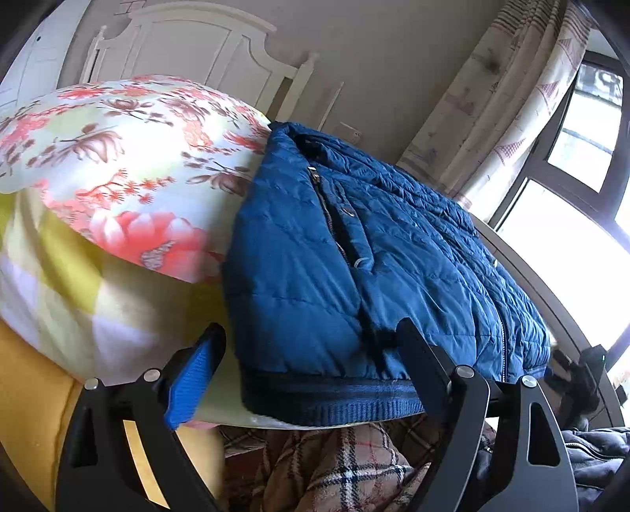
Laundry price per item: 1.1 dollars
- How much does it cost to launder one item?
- It costs 1.1 dollars per item.
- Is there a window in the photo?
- Yes, on the right.
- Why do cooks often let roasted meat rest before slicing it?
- Resting helps the meat keep more of its juices when it is cut.
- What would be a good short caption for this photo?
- Gripper reaching toward clothes and bedding
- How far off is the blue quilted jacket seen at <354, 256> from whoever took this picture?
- 14.7 cm
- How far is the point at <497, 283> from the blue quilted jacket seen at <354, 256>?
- 22.5 cm
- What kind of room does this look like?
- It looks like a bedroom, with a white headboard against a grey wall.
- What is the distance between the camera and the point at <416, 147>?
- 103.4 cm
